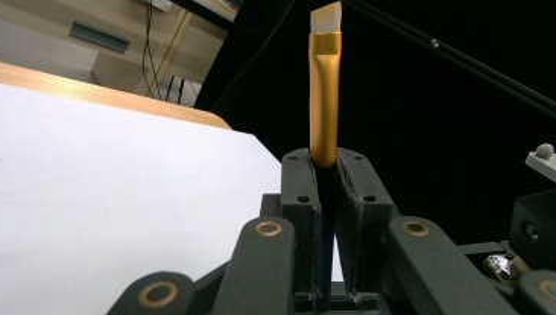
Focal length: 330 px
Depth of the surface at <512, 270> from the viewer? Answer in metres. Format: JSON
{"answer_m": 0.146}
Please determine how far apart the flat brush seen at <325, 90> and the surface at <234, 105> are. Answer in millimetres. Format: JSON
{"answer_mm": 1459}
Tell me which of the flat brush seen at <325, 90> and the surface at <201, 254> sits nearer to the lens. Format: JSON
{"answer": "flat brush seen at <325, 90>"}
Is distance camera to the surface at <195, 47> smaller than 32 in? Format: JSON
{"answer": false}
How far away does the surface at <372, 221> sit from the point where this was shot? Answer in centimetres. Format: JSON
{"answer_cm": 7.8}
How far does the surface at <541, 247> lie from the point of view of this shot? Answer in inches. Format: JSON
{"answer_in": 5.2}
